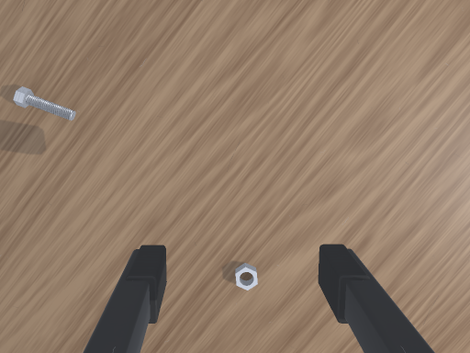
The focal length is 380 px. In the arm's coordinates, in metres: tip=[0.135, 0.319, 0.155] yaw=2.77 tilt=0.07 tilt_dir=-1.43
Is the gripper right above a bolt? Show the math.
Bolt: pixel (29, 98)
Spot straight below the gripper: (236, 189)
Error right in the picture ≈ -0.151 m
Error up in the picture ≈ 0.069 m
Picture right, in the arm's axes = (cos(yaw), sin(yaw)) = (cos(2.77), sin(2.77)) = (-0.932, 0.363)
Picture up, in the arm's axes = (-sin(yaw), cos(yaw)) = (-0.363, -0.932)
Move = error right × picture right + error up × picture up = -0.151 × (-0.932, 0.363) + 0.069 × (-0.363, -0.932) = (0.116, -0.119) m
New position = tip + move = (0.135, 0.319) + (0.116, -0.119) = (0.251, 0.200) m
Length of the move = √(0.116² + (-0.119)²) = 0.166 m
Lined up (within 0.02 m)? 0.166 ≥ 0.02, so no
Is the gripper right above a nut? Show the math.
Nut: pixel (246, 283)
Spot straight below the gripper: (236, 189)
Error right in the picture ≈ 0.008 m
Error up in the picture ≈ -0.072 m
Picture right, in the arm's axes = (cos(yaw), sin(yaw)) = (cos(2.77), sin(2.77)) = (-0.932, 0.363)
Picture up, in the arm's axes = (-sin(yaw), cos(yaw)) = (-0.363, -0.932)
Move = error right × picture right + error up × picture up = 0.008 × (-0.932, 0.363) + (-0.072) × (-0.363, -0.932) = (0.019, 0.070) m
New position = tip + move = (0.135, 0.319) + (0.019, 0.070) = (0.154, 0.389) m
Length of the move = √(0.019² + 0.070²) = 0.073 m
Lined up (within 0.02 m)? 0.073 ≥ 0.02, so no
